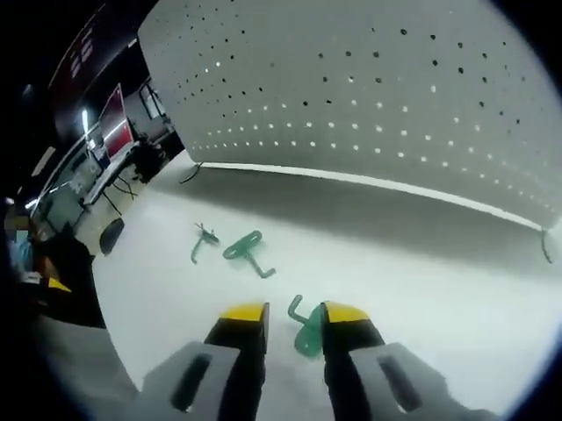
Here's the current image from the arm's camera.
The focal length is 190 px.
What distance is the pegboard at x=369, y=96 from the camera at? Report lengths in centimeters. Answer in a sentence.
The depth is 13.3 centimetres.
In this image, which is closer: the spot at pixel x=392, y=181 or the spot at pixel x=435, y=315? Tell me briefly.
Looks like the spot at pixel x=435, y=315.
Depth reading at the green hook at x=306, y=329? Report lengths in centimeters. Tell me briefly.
Estimated at 12.3 centimetres.
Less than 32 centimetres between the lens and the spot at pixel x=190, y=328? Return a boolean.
True
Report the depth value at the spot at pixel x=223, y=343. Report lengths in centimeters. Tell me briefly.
Roughly 6.5 centimetres.
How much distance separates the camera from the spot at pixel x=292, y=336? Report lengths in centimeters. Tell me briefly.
Approximately 12.3 centimetres.
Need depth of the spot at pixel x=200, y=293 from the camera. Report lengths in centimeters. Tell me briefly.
Looks like 16.5 centimetres.
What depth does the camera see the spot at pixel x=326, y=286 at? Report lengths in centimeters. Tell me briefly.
Somewhere near 14.6 centimetres.
